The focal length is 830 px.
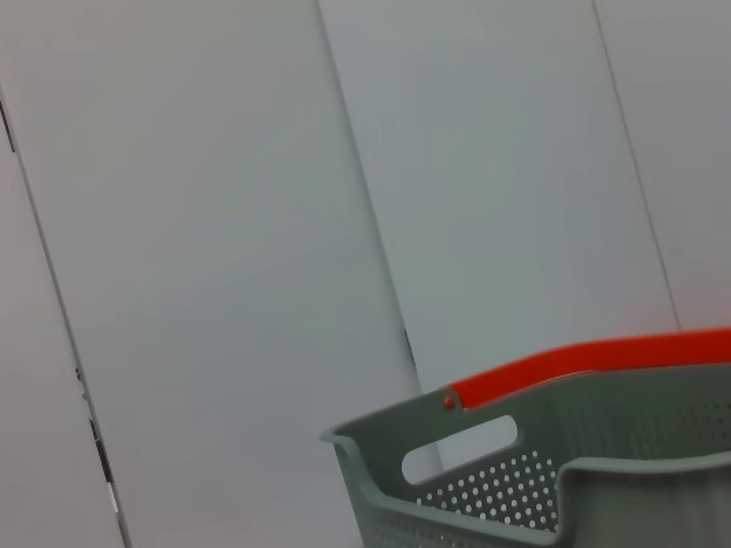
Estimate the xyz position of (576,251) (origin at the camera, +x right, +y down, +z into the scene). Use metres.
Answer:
(0.186, -0.020, 0.733)

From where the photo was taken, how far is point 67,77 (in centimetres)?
86.9

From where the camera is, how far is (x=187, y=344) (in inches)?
34.91

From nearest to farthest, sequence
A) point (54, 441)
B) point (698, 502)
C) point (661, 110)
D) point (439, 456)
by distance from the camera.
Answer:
point (698, 502) → point (661, 110) → point (54, 441) → point (439, 456)

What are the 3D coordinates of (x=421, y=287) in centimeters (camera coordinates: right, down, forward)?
(6.4, 1.5, 93.8)

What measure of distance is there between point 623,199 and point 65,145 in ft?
1.814

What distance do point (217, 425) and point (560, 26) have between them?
526 mm

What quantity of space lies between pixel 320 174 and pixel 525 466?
436 mm

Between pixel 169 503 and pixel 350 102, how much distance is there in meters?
0.490

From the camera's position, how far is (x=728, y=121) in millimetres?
579

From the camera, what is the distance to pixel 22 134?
0.846 metres

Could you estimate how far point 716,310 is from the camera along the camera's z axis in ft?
2.054

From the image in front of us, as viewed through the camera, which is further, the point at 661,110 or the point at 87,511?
the point at 87,511

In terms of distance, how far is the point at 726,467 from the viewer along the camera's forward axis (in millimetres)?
301

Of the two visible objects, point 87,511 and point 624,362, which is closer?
point 624,362

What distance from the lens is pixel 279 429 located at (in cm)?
91.8

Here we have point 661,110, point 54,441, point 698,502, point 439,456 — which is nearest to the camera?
point 698,502

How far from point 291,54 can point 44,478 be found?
532 millimetres

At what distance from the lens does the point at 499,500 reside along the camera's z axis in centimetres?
67.0

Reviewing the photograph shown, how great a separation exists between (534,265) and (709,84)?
0.245 meters

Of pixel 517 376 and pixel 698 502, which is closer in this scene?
pixel 698 502

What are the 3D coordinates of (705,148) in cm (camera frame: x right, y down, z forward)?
(24.4, -9.0, 60.2)

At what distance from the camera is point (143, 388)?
0.865 meters
